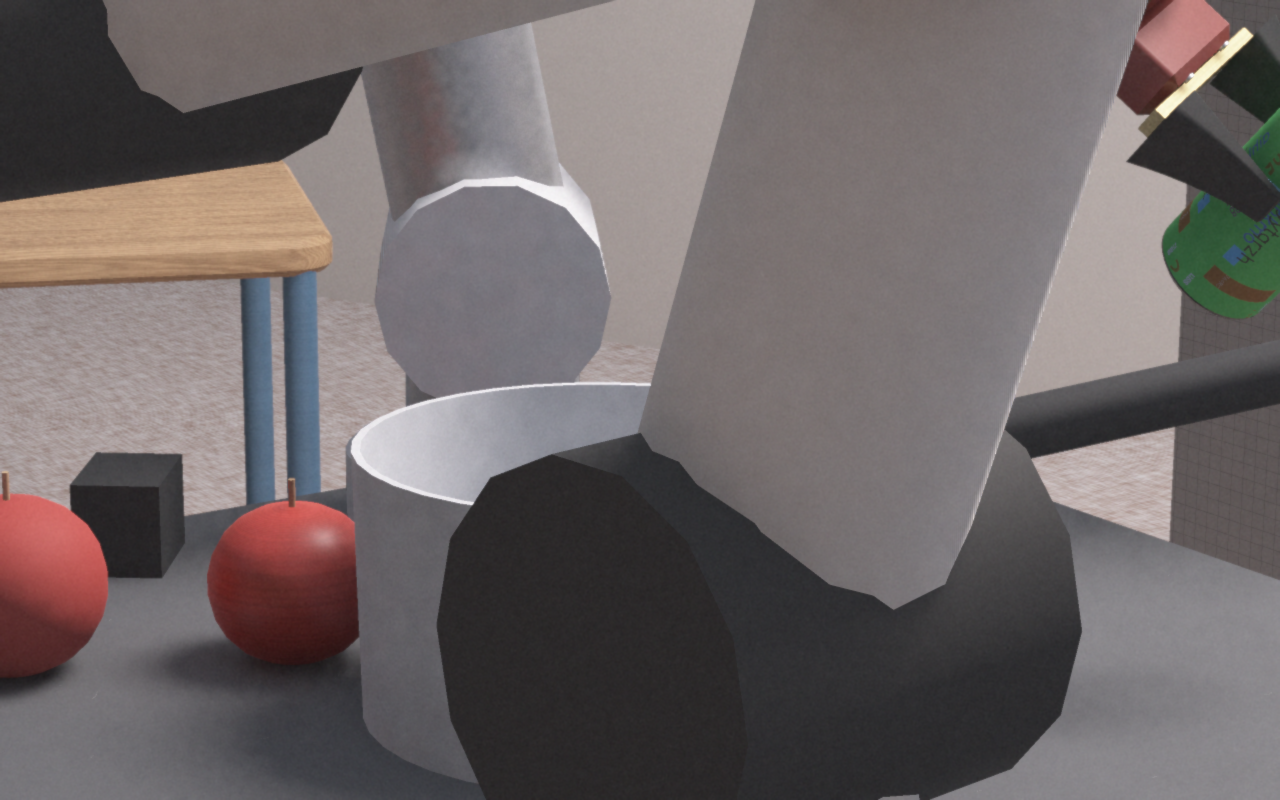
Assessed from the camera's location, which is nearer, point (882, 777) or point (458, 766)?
point (882, 777)

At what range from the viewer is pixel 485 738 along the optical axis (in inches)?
28.24

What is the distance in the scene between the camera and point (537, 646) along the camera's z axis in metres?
0.698

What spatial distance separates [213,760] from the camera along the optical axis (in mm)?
1055

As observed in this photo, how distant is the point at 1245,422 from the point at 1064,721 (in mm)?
1309

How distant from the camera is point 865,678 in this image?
0.677m

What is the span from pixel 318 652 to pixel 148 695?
6.2cm

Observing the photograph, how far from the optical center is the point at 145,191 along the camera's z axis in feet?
9.109

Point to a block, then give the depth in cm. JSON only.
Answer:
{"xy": [133, 510], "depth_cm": 123.9}

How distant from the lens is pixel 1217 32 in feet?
4.328

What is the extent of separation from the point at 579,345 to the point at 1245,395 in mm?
283

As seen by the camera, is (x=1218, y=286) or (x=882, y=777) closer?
(x=882, y=777)

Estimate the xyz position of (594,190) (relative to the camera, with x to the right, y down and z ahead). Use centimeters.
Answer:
(-6.0, -27.5, 418.2)

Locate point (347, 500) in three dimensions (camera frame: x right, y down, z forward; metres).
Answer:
(-0.121, 0.041, 1.314)

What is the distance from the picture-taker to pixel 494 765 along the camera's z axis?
71.7cm

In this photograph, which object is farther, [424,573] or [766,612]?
[424,573]

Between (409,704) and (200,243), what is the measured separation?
155.6 cm

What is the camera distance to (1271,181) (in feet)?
4.230
